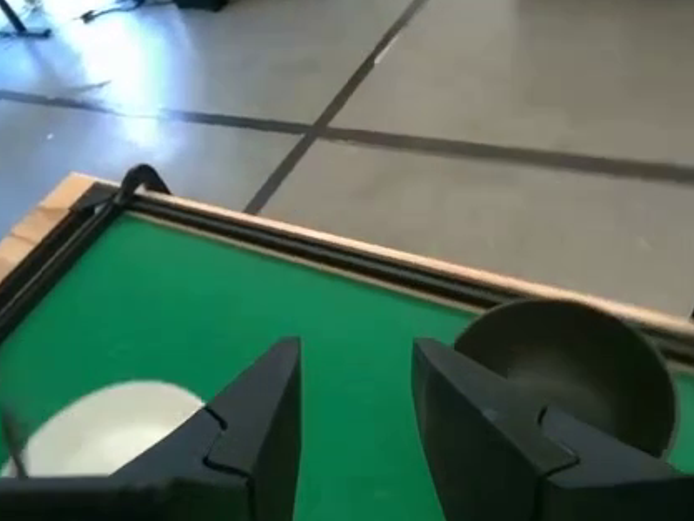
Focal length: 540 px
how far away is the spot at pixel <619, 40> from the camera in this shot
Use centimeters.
214.0 centimeters
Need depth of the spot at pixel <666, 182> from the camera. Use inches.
65.0 inches
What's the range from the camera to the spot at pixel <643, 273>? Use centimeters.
147.3 centimeters
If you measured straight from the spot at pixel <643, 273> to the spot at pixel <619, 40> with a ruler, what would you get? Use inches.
44.7 inches
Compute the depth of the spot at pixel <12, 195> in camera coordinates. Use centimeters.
248.0 centimeters
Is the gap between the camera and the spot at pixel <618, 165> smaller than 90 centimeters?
no
